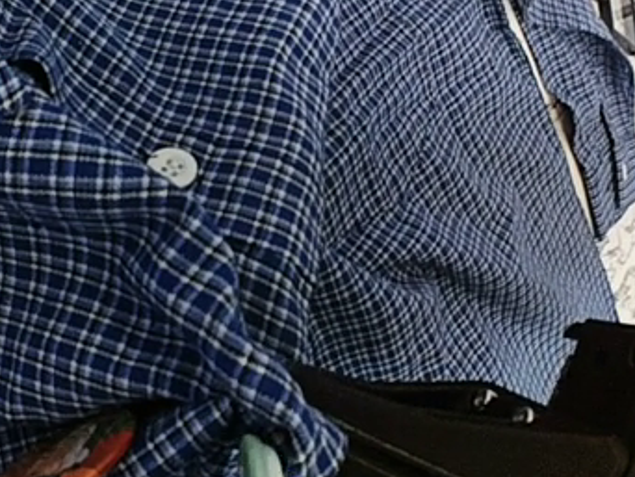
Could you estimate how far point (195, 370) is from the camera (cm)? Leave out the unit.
12.0
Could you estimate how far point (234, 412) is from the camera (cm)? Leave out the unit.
11.3
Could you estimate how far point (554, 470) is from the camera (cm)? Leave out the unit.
11.4
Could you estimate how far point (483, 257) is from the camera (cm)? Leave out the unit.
29.6
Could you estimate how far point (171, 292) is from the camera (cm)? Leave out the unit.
11.5
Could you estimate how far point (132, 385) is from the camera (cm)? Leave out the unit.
12.2
